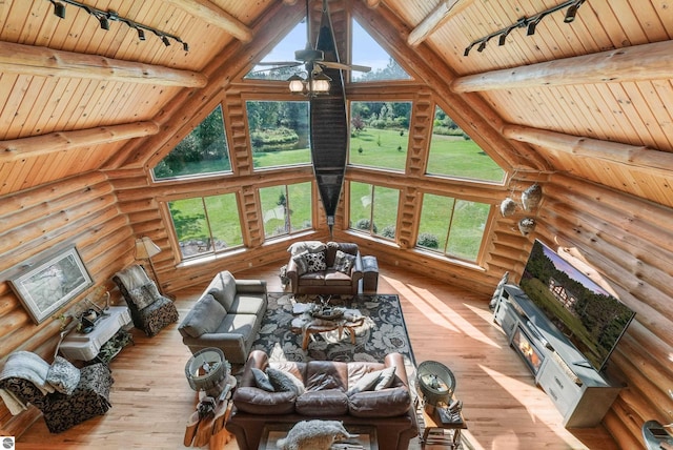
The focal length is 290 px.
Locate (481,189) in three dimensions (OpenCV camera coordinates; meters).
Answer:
(3.09, -0.75, 6.21)

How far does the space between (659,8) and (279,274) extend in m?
7.15

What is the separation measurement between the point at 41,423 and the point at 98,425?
2.67ft

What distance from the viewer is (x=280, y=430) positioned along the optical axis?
3209 millimetres

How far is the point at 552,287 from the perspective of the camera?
15.4 feet

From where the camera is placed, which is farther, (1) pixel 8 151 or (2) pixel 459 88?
(2) pixel 459 88

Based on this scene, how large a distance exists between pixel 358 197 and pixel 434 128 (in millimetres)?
2658

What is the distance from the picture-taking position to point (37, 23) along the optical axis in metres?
2.82

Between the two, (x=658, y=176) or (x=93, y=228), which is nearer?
(x=658, y=176)

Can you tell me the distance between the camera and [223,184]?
6.82 metres

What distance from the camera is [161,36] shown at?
3791 millimetres

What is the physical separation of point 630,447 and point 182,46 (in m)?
8.38

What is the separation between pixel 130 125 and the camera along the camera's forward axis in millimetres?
5102

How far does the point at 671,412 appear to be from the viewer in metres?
3.14

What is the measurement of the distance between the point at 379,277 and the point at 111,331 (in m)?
5.40

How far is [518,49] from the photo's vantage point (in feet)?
12.5

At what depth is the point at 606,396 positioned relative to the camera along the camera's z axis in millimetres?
3764

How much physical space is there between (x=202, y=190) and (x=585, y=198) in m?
7.35

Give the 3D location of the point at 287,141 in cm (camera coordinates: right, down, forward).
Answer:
(-124, -213, 738)

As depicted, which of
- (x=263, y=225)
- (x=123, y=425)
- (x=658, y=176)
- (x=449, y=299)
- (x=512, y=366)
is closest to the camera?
(x=658, y=176)

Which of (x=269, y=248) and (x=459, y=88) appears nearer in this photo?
(x=459, y=88)

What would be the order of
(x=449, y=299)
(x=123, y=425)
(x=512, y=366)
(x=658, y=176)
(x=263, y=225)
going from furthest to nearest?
(x=263, y=225) → (x=449, y=299) → (x=512, y=366) → (x=123, y=425) → (x=658, y=176)

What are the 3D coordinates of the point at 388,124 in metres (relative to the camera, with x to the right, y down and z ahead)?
(1.25, -2.41, 6.97)
